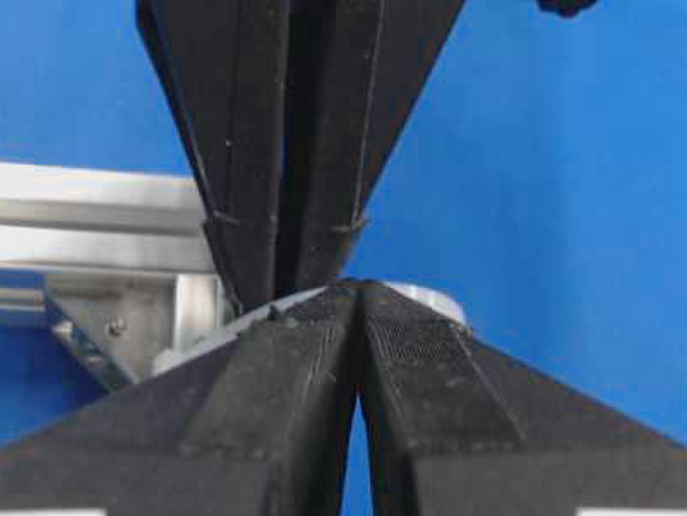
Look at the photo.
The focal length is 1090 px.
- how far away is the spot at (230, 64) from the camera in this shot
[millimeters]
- 191 millimeters
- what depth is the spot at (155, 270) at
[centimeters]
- 25.3 centimeters
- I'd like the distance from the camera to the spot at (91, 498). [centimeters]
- 7.1 centimeters
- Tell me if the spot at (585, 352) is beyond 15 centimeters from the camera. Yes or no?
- yes
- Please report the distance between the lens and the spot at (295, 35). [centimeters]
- 21.0 centimeters
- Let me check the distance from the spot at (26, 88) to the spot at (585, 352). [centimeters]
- 17.1 centimeters
